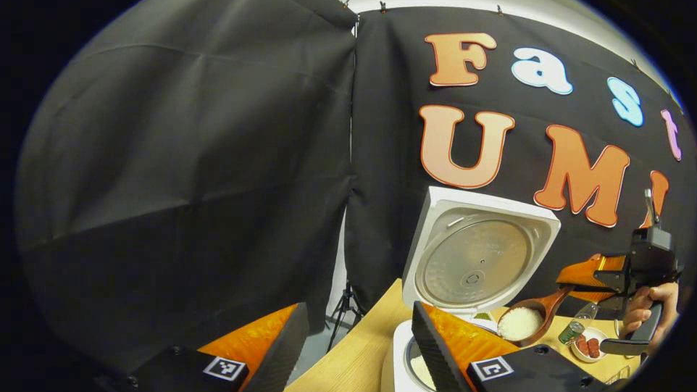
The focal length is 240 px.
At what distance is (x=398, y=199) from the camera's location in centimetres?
91.6

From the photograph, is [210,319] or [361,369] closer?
[361,369]

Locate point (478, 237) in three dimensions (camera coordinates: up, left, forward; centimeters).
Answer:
(-6.4, -18.6, 29.0)

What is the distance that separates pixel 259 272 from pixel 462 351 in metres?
0.674

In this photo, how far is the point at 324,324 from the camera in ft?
3.758

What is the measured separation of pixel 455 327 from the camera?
0.097 metres

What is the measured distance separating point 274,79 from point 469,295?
0.753m

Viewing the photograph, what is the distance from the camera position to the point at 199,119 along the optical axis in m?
0.406

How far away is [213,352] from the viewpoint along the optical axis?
0.071m

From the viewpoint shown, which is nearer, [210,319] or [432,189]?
[432,189]

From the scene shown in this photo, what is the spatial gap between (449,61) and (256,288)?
1127mm

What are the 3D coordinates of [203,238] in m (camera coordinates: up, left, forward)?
(-0.103, 0.342, 0.459)

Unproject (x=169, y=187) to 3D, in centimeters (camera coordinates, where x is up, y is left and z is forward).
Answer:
(3.0, 36.5, 37.2)

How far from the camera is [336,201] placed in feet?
3.069

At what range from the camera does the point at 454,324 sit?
9.9 cm

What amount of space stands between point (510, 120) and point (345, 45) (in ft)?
2.426

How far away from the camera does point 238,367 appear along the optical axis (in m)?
0.058

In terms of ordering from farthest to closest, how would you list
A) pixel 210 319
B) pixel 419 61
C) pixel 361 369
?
1. pixel 419 61
2. pixel 210 319
3. pixel 361 369

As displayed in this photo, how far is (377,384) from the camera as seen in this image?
29.5 centimetres

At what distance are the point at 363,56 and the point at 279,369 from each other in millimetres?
1126

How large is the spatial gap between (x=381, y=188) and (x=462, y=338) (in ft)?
2.831

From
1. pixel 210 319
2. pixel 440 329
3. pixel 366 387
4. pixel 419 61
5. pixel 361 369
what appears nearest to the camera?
pixel 440 329

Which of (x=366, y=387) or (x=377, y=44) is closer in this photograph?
(x=366, y=387)
